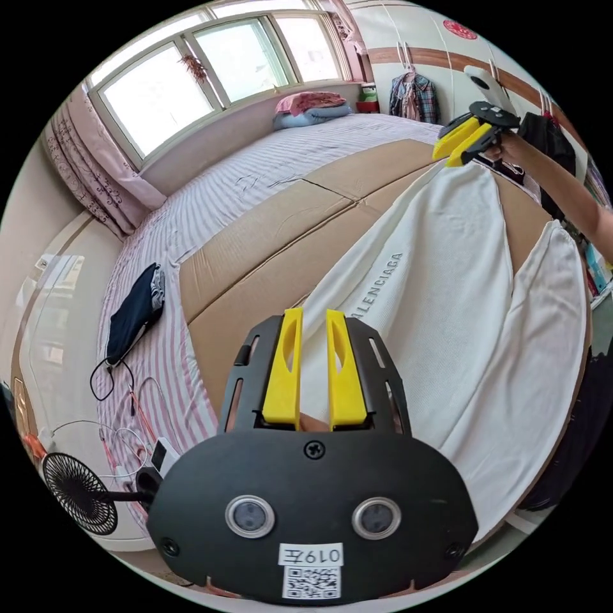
quick q: the point at (461, 361) farther from cam than the point at (228, 258)? Nope.
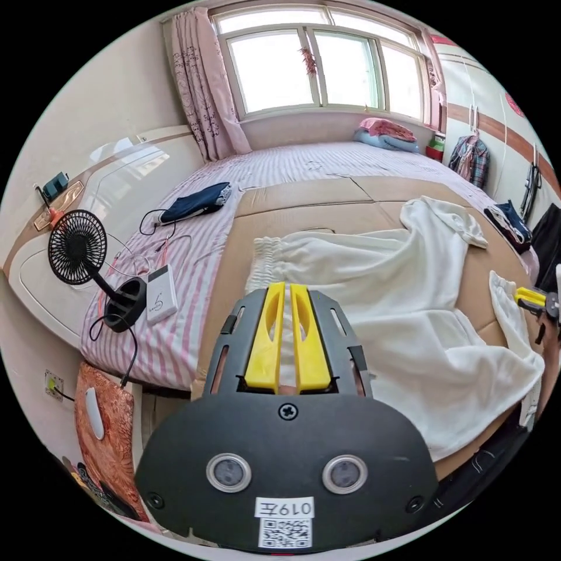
quick q: the point at (241, 163) farther from cam than the point at (242, 152)? Nope.
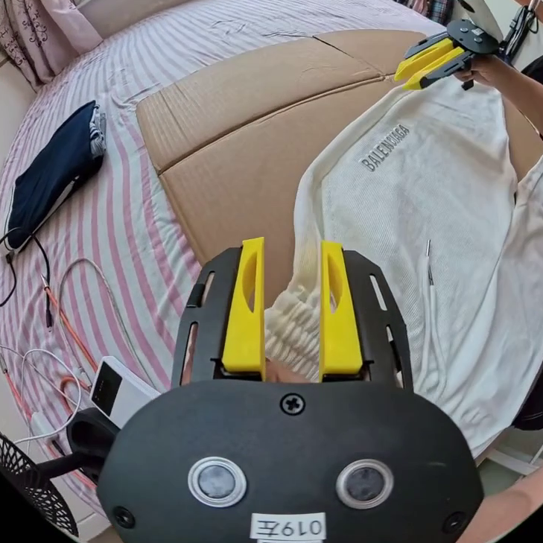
quick q: the point at (431, 220) farther from cam than the point at (288, 121)? Nope.
